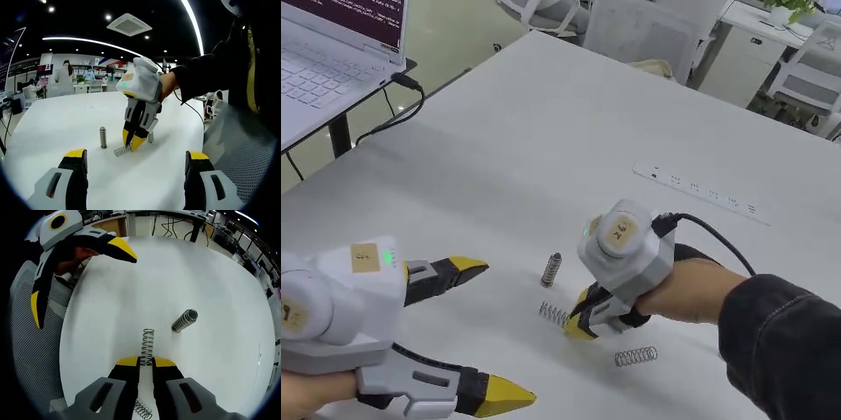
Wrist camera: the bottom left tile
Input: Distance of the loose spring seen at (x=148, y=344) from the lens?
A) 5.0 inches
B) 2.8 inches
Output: A)
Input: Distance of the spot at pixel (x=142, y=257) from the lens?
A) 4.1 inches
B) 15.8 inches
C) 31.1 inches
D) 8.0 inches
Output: D)
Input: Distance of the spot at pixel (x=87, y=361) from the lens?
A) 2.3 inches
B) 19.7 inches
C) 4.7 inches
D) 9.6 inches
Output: C)
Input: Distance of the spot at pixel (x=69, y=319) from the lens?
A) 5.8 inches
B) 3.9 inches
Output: A)
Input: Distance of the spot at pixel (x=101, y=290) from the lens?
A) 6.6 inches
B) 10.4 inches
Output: A)
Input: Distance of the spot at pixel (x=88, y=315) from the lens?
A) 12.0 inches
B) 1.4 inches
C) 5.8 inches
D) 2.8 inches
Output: C)
